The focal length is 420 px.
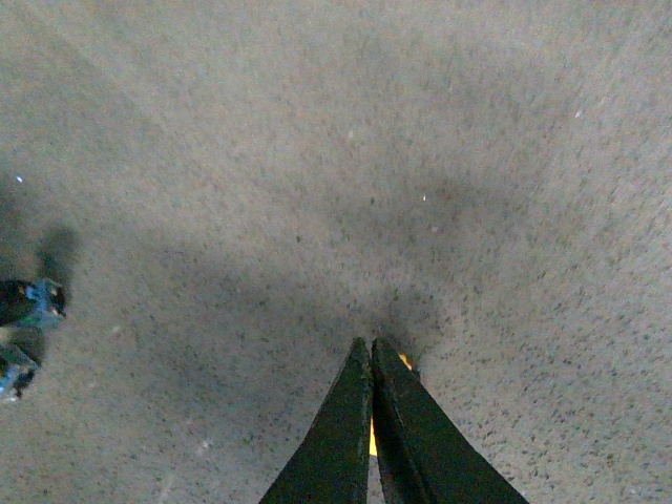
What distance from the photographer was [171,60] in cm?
36.1

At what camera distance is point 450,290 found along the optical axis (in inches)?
9.76

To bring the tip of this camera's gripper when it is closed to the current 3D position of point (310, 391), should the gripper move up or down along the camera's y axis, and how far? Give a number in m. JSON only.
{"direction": "down", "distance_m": 0.058}

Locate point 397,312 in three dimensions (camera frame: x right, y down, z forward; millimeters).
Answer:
(37, 33, 252)

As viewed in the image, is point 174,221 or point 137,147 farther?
point 137,147

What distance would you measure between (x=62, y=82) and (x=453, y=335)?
408mm

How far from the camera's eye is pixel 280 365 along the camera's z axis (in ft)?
0.85

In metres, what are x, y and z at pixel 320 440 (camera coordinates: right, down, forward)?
(-0.002, 0.030, 0.067)

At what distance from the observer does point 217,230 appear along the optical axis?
0.30m

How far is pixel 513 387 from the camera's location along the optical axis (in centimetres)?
22.5

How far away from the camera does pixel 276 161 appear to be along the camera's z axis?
0.30 meters

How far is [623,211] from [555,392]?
0.364ft

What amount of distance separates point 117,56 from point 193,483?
0.36 m

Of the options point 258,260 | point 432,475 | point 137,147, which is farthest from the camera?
point 137,147

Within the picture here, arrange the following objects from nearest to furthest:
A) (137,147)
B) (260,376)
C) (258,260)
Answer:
1. (260,376)
2. (258,260)
3. (137,147)

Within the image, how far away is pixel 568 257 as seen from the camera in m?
0.24

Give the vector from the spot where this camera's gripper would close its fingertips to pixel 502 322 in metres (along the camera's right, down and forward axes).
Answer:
(0.086, 0.015, 0.135)

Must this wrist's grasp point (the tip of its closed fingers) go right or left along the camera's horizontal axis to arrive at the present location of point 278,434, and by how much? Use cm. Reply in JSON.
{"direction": "left", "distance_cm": 4.2}

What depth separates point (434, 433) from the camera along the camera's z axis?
0.07 metres

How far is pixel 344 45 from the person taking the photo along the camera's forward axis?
322 mm

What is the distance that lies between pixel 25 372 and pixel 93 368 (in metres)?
0.06

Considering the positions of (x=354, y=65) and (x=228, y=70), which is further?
(x=228, y=70)

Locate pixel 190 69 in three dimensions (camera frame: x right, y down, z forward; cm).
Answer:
(-12.4, -15.9, 35.3)

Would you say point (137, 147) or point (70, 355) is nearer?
point (70, 355)

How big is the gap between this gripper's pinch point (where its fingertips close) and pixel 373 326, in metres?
0.15

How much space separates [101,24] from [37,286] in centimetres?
25.9

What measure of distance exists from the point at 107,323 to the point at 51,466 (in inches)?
3.81
